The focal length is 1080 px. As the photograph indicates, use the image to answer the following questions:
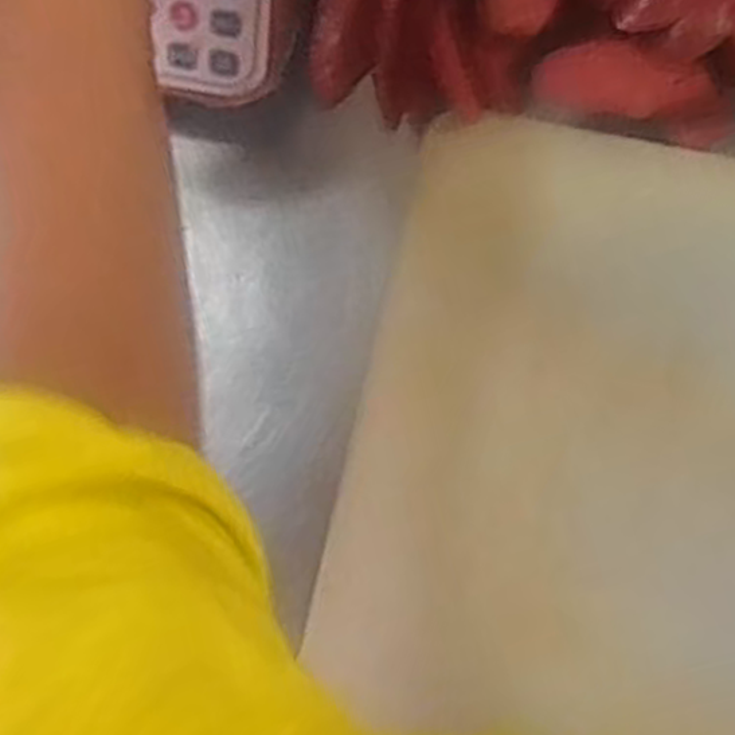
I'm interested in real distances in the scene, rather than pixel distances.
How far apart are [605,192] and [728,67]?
0.083 metres

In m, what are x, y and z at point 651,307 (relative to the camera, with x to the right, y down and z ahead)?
(0.131, -0.028, 0.483)

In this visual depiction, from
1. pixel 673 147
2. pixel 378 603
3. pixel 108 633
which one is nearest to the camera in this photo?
pixel 108 633

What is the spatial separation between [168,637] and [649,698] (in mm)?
256

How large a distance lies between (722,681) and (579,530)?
0.087 meters

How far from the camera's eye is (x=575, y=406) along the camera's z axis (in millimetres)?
476

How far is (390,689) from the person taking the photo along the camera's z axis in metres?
0.435

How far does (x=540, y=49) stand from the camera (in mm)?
495

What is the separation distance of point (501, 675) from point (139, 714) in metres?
0.230

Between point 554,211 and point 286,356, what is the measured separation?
0.143m

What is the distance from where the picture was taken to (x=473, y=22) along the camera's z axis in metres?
0.502

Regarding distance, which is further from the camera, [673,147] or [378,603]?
[673,147]

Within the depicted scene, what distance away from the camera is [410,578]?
0.451m

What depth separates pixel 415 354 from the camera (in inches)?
18.74

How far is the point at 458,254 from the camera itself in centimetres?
48.5

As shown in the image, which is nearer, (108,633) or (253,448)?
(108,633)

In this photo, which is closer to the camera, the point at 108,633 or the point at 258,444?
the point at 108,633

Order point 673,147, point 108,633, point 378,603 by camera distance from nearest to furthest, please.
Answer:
point 108,633
point 378,603
point 673,147

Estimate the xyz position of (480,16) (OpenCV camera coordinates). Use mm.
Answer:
(54, -166, 499)

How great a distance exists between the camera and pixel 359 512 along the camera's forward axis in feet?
1.504

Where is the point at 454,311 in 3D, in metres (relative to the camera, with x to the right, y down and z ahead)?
(0.040, -0.026, 0.481)

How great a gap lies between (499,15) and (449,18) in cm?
2.6

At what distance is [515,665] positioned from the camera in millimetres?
444
